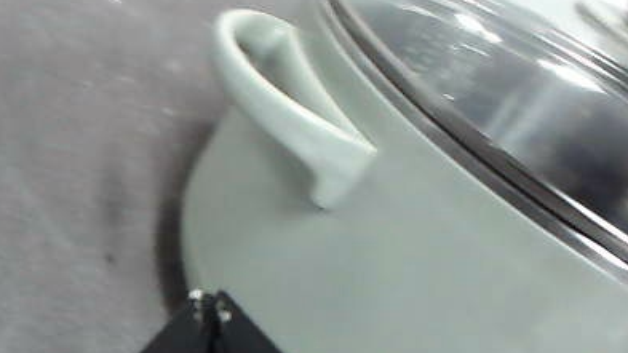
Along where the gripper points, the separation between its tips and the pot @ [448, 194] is 60 mm.
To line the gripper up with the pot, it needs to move 62 mm right.
